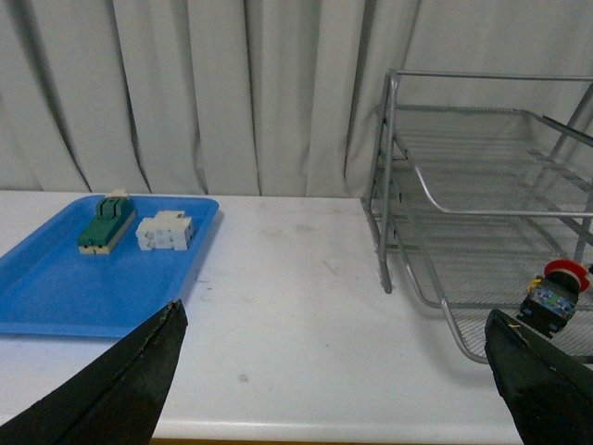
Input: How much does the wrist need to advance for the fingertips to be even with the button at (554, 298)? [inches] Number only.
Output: 6.5
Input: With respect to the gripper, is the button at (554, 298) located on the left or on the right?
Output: right
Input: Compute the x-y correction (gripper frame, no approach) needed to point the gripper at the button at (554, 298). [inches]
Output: right by 8.4, down by 5.5
